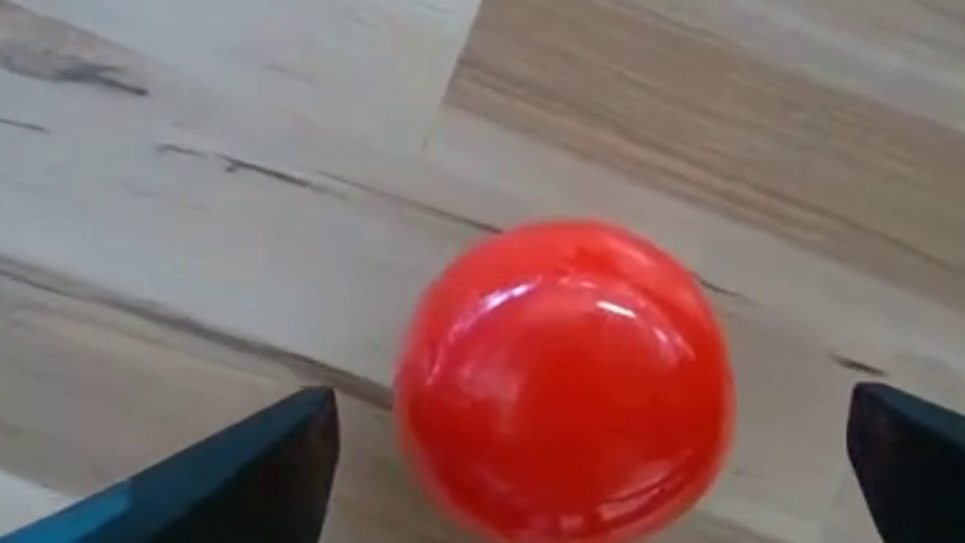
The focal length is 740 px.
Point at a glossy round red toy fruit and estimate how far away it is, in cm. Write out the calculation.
Position in the image: (564, 384)
Opposite edges: (395, 388), (733, 388)
Size in the image = 733 - 395 = 338 px
Actual size ~ 5.6 cm
Distance = focal length * actual size / size in the image = 740 * 5.6 / 338 = 12.3 cm
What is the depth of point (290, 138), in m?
0.147
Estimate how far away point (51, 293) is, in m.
0.148
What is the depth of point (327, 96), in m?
0.146
